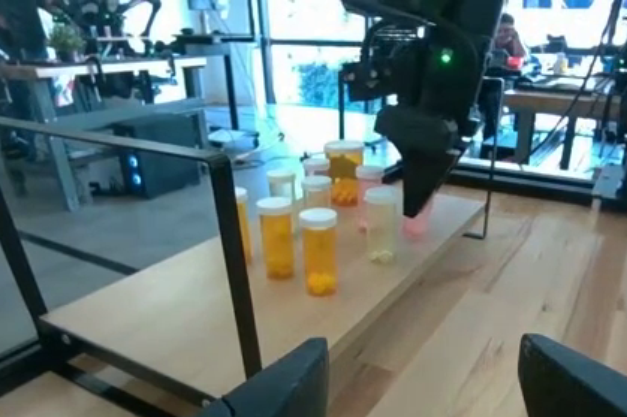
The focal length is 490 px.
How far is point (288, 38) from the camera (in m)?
3.891
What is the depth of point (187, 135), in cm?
349.3
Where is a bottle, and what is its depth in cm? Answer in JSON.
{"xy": [319, 218], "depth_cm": 35.1}
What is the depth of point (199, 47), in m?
3.528
